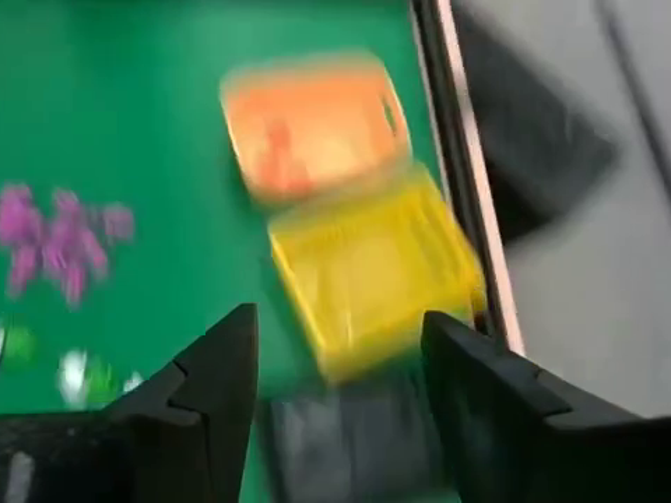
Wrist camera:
Can you tell how far the point at (232,354) is from the camera?
0.079 meters
What's the depth to the point at (35,352)?
0.341 meters
Please tell me the depth of the point at (318,207) as seen from the camera.
0.422 meters
Measure the point at (299,405) to the point at (221,241), straight line.
0.159 meters
How far away from the viewer does the point at (221,241) sit?
0.400 meters
How far back from the lens is the point at (299,405)?
0.388 meters
Tell me which of the point at (625,436) and the point at (32,137) sits nearer to the lens.
the point at (625,436)
